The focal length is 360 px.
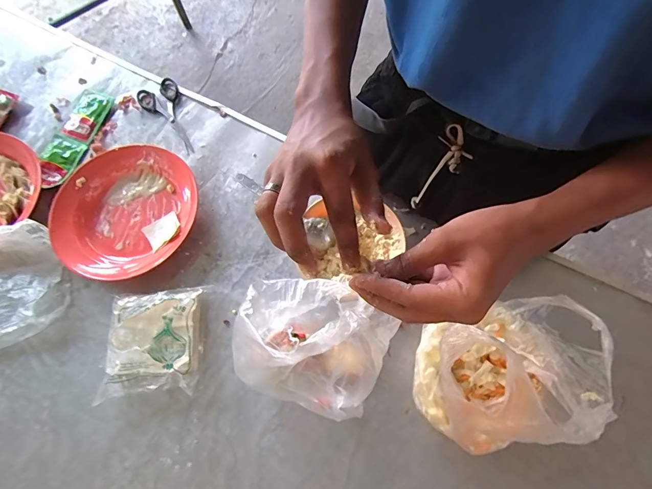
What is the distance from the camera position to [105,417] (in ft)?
1.456

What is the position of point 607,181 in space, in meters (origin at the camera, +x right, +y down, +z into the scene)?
(0.210, -0.047, 0.267)

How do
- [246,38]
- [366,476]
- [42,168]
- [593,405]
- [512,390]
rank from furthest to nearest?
[246,38], [42,168], [366,476], [593,405], [512,390]

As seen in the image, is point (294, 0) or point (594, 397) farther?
point (294, 0)

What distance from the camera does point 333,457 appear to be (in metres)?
0.426

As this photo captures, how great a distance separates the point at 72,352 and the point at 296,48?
4.739 feet

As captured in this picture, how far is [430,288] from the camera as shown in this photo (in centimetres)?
26.2

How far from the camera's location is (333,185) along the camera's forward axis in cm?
27.4

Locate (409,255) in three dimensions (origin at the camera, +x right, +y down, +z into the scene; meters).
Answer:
(0.064, 0.008, 0.276)

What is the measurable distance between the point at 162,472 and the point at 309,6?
53.3cm

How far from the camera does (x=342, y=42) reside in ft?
1.100

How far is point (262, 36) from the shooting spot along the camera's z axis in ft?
5.223

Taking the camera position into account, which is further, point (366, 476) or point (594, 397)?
point (366, 476)

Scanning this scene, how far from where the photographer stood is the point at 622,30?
0.188 metres

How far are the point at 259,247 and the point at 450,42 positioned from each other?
0.359 meters

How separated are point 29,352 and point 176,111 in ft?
1.369

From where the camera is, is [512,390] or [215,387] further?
[215,387]

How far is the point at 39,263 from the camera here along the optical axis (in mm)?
518

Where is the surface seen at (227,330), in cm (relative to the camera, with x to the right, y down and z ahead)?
(-13.3, 11.7, 48.6)

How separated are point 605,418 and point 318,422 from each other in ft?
0.945

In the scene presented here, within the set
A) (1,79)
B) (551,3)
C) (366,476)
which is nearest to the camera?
(551,3)

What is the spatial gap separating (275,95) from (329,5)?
124.9 centimetres

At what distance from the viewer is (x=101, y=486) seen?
16.63 inches
